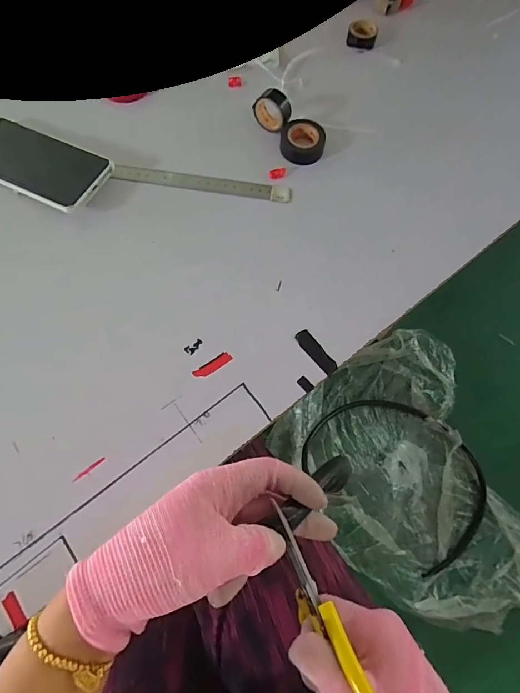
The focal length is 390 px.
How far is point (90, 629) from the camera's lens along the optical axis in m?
0.193

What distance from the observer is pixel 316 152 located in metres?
0.453

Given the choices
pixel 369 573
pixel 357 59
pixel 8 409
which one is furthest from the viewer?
pixel 369 573

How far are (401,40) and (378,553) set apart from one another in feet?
3.291

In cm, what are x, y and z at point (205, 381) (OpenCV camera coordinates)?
(-5.0, 3.2, 35.8)

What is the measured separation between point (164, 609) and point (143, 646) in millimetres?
256

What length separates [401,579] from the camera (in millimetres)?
909

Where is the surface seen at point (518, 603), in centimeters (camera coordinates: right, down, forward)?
(58.7, 58.6, 87.9)

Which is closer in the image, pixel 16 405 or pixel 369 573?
pixel 16 405

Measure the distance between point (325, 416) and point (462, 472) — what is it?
1.254 ft

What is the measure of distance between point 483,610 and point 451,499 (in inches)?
9.19

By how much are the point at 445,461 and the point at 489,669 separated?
1198 mm

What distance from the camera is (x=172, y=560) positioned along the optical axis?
205mm

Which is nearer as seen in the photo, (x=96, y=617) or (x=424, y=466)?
(x=96, y=617)

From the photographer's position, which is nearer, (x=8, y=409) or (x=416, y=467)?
(x=8, y=409)

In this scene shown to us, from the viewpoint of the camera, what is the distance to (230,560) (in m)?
0.209

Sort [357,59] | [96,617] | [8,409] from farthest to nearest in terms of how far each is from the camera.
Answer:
[357,59]
[8,409]
[96,617]

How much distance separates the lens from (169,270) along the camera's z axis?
40.3cm

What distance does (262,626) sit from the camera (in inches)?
13.94

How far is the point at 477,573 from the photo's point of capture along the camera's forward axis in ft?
3.025

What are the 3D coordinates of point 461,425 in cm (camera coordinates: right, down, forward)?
(93.6, 36.7, 179.2)

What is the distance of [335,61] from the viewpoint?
514 mm

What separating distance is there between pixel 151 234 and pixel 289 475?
29.4 centimetres
